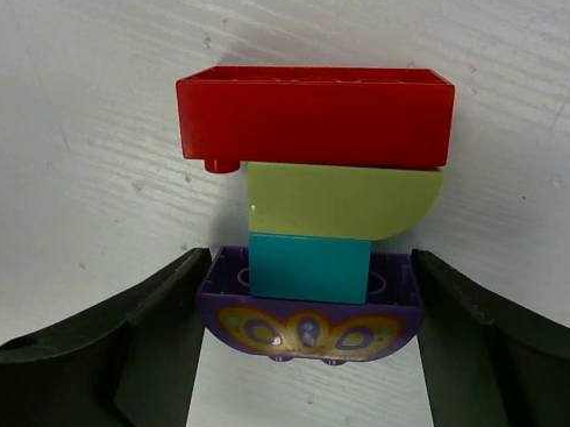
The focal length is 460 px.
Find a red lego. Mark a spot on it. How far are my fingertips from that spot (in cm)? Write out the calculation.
Where the fingertips would meet: at (309, 260), depth: about 14.9 cm
Red lego: at (348, 116), depth: about 10.4 cm
Forward = object depth - fingertip depth = 10.4 - 14.9 = -4.5 cm
Right of the fingertips: about 0.9 cm
Down from the fingertips: about -3.9 cm
Distance = sqrt(forward^2 + right^2 + down^2) = sqrt((-4.5)^2 + 0.9^2 + (-3.9)^2) = 6.0 cm
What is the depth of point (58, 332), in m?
0.083
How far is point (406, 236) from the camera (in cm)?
14.8
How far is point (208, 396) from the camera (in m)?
0.179
